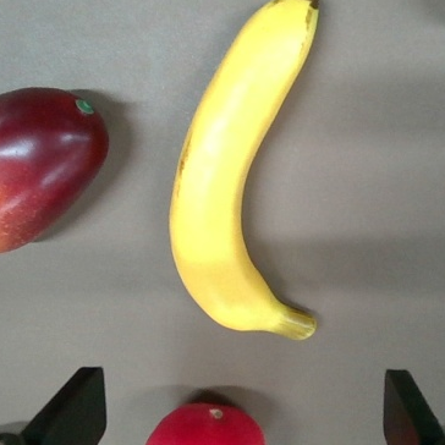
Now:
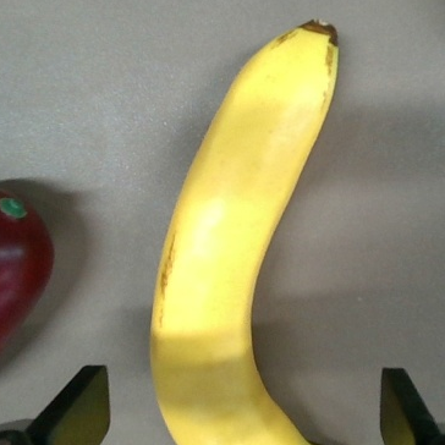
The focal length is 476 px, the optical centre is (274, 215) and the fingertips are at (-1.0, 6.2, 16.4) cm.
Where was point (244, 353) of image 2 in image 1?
[234, 223]
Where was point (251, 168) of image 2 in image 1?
[246, 92]
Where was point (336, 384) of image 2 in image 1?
[302, 262]
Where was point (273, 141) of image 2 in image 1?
[263, 74]
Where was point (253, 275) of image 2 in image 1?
[244, 168]
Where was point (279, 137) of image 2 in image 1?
[268, 72]
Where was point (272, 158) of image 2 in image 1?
[262, 86]
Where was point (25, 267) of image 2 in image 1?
[90, 148]
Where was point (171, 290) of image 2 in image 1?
[186, 172]
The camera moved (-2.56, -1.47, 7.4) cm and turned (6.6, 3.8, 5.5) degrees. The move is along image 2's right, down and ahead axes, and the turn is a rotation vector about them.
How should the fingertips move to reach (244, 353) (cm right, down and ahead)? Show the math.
Match in image 1: (234, 223)
Lens distortion: small
With the camera's turn undone = (234, 223) rotated by (-6.6, -3.8, -5.5) degrees = (205, 284)
Disparity in y = 284 - 353 = -69 px
Pixels from centre = 284 - 215 = 69 px
Depth = (focal length * move down - pixels from centre * move ahead) / disparity = (476 * (-1.47) - 69 * 7.4) / (-69) = (-699.72 - 510.6) / (-69) = -1210.32 / (-69) = 17.5 cm
Right of the camera = (x - centre x) * depth / focal length = (244 - 274) * 17.5 / 476 = -1.1 cm
Down from the camera = (y - centre y) * depth / focal length = (353 - 215) * 17.5 / 476 = 5.1 cm
From the fingertips = (right, down, depth) - fingertips = (-1.1, 5.1, 17.5) - (-1.0, 6.2, 16.4) = (-0.1, -1.1, 1.1) cm
Between the fingers? maybe
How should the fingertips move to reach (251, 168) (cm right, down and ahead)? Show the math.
Match in image 1: (246, 92)
Lens distortion: small
With the camera's turn undone = (246, 92) rotated by (-6.6, -3.8, -5.5) degrees = (206, 153)
Disparity in x = 206 - 251 = -45 px
Pixels from centre = 206 - 274 = -68 px
Depth = (focal length * move right - pixels from centre * move ahead) / disparity = (476 * (-2.56) - (-68) * 7.4) / (-45) = (-1218.56 - (-503.2)) / (-45) = -715.36 / (-45) = 15.9 cm
Right of the camera = (x - centre x) * depth / focal length = (251 - 274) * 15.9 / 476 = -0.8 cm
Down from the camera = (y - centre y) * depth / focal length = (168 - 215) * 15.9 / 476 = -1.6 cm
From the fingertips = (right, down, depth) - fingertips = (-0.8, -1.6, 15.9) - (-1.0, 6.2, 16.4) = (0.2, -7.8, -0.5) cm
Between the fingers? no
